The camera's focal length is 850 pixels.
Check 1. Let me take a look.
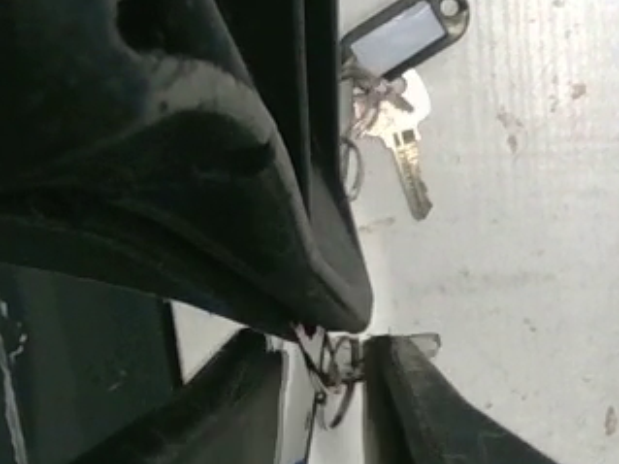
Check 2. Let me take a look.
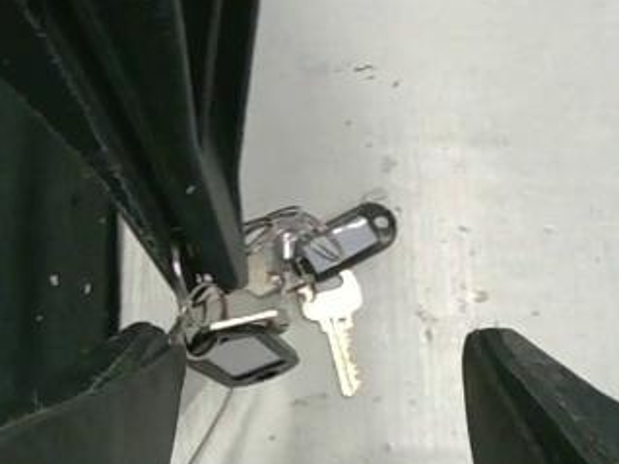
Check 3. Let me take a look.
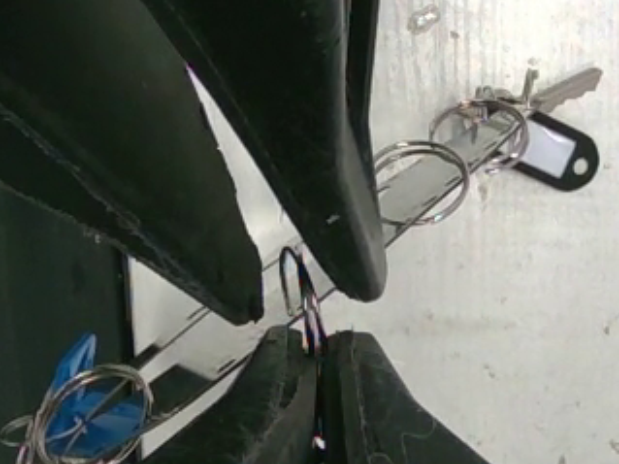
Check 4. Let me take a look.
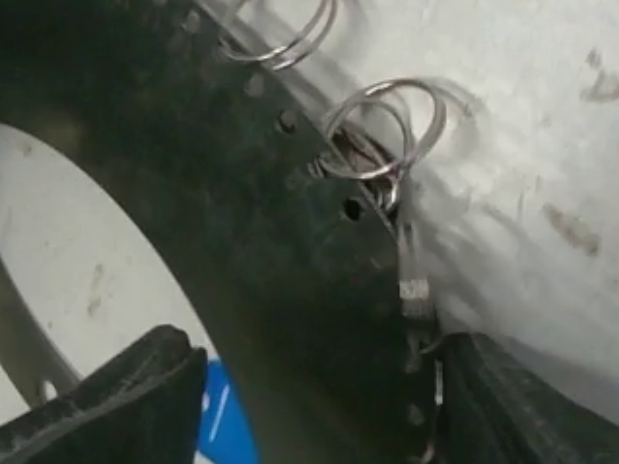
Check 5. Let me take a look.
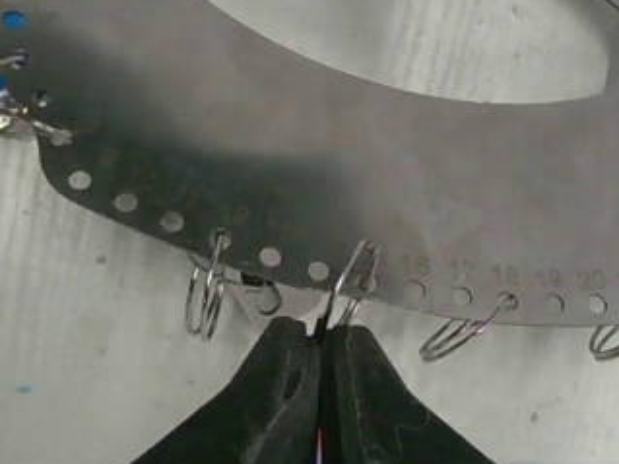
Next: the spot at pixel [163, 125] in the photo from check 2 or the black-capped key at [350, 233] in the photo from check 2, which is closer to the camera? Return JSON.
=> {"answer": "spot at pixel [163, 125] in the photo from check 2"}
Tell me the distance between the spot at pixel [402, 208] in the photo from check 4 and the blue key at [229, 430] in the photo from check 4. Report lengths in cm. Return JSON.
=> {"answer_cm": 6.4}
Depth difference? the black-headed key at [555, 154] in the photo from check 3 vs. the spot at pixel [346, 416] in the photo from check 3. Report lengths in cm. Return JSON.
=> {"answer_cm": 20.4}
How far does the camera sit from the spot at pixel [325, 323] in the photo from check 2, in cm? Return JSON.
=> {"answer_cm": 35.1}
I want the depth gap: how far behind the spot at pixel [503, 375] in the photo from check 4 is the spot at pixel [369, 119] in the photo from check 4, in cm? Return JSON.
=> {"answer_cm": 4.3}
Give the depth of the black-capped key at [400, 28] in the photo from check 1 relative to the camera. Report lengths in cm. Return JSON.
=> {"answer_cm": 28.5}
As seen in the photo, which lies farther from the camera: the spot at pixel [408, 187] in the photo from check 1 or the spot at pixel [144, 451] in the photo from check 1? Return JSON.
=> {"answer": "spot at pixel [408, 187] in the photo from check 1"}
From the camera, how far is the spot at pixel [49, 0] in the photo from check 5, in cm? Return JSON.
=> {"answer_cm": 18.4}
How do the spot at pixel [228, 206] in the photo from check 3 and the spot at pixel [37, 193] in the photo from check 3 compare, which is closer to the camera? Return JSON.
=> {"answer": "spot at pixel [37, 193] in the photo from check 3"}
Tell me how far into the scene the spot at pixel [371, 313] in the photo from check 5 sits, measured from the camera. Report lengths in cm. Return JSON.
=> {"answer_cm": 20.5}
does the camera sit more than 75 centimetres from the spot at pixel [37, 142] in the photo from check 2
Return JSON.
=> {"answer": false}
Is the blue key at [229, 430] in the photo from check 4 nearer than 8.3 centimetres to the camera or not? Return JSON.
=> {"answer": false}
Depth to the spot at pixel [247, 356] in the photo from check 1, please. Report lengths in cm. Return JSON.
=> {"answer_cm": 12.8}
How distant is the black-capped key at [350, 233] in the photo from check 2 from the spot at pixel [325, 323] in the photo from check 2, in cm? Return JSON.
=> {"answer_cm": 4.0}
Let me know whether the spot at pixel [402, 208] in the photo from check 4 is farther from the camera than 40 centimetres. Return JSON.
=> {"answer": false}
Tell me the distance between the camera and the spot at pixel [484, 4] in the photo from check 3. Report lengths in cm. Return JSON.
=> {"answer_cm": 29.5}
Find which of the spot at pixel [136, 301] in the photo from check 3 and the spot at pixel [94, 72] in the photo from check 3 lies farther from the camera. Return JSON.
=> {"answer": "spot at pixel [136, 301] in the photo from check 3"}
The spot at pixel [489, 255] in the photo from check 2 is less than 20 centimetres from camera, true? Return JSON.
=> {"answer": false}
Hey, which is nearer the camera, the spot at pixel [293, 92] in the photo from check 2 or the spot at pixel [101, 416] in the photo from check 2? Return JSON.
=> {"answer": "spot at pixel [101, 416] in the photo from check 2"}
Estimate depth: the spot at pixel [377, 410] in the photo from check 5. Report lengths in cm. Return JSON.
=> {"answer_cm": 9.9}
